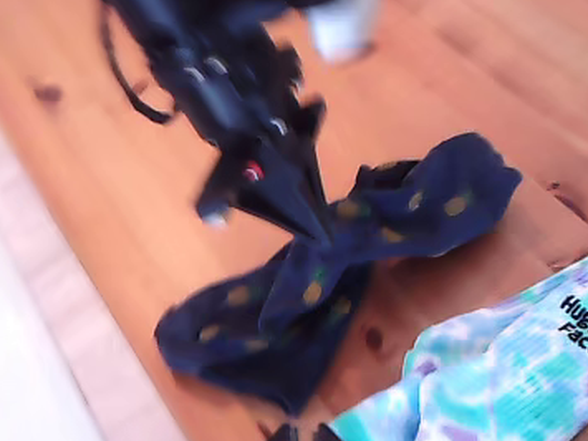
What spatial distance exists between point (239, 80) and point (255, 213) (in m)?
0.079

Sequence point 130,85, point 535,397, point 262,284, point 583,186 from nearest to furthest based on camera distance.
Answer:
1. point 535,397
2. point 262,284
3. point 583,186
4. point 130,85

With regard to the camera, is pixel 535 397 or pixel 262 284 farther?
pixel 262 284

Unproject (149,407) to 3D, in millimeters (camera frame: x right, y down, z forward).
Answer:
(-97, 125, 495)

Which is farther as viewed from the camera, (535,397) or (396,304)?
(396,304)

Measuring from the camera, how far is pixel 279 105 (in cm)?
40.0

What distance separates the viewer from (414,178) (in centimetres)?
52.6

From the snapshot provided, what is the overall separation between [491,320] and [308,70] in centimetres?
29.6

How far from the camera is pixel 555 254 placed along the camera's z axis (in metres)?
0.530

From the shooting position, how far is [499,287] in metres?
0.519

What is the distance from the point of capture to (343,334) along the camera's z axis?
1.663 ft

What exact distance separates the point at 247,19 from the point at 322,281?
17.9 centimetres

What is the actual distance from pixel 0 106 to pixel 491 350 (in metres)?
0.494

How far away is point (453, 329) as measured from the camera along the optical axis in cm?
49.0

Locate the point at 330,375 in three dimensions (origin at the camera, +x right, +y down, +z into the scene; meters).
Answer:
(0.024, 0.103, 0.492)

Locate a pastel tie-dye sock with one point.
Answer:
(530, 387)

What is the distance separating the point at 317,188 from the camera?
0.431 meters

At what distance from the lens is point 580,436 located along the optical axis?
447 millimetres
